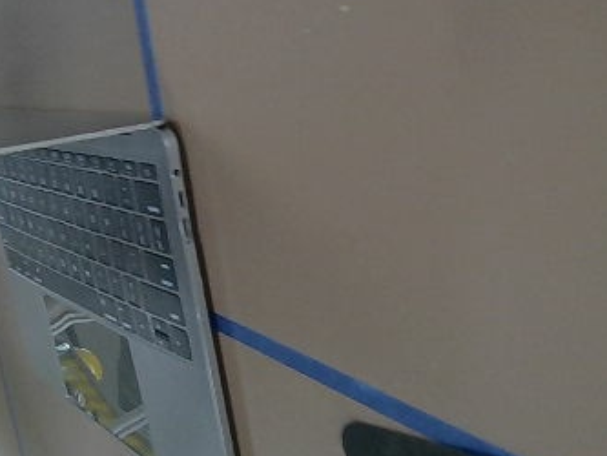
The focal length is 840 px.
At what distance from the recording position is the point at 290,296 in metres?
0.340

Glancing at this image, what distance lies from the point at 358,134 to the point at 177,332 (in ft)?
0.575

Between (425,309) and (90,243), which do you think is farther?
(90,243)

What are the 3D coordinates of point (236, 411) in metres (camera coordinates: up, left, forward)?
(-0.089, 0.033, 0.408)

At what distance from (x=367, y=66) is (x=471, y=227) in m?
0.059

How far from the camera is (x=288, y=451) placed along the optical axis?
37.9cm

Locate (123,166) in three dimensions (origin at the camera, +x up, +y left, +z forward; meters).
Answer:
(0.030, 0.089, 0.408)

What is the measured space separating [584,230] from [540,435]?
0.225 ft

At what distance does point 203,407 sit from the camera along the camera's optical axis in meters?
0.416

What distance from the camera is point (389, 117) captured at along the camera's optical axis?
0.267m

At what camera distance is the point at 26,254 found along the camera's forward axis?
57.8 cm

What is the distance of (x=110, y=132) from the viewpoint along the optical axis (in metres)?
0.353

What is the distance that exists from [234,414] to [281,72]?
7.29 inches

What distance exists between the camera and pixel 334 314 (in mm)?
320

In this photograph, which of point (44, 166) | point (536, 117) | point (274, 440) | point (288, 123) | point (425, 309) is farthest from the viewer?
point (44, 166)

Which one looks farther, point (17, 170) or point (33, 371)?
point (33, 371)

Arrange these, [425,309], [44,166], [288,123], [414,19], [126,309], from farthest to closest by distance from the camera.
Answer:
[44,166], [126,309], [288,123], [425,309], [414,19]

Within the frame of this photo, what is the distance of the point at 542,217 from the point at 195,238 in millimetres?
192

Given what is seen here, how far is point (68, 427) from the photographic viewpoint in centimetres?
64.7

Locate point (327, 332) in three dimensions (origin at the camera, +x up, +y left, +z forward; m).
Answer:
(-0.041, -0.009, 0.328)

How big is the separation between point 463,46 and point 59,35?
0.912ft

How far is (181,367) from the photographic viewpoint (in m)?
0.422

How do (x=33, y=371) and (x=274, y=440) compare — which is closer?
(x=274, y=440)
